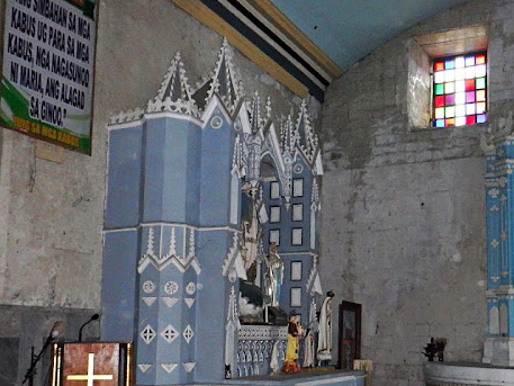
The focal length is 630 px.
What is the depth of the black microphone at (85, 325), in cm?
617.2
